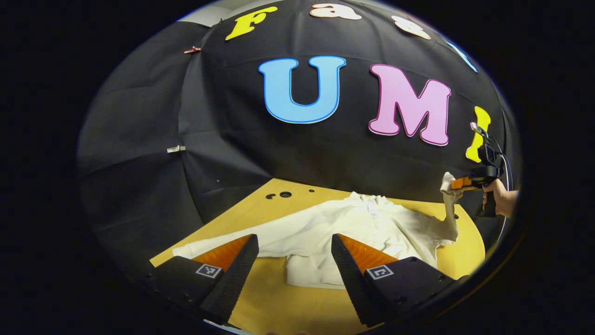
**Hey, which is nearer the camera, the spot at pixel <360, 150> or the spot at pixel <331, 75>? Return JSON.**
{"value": "spot at pixel <331, 75>"}

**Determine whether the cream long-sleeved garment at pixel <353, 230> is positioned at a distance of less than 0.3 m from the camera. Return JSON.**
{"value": false}

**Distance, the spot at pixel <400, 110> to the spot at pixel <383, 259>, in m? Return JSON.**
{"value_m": 0.510}

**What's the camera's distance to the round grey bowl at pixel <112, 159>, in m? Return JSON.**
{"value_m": null}

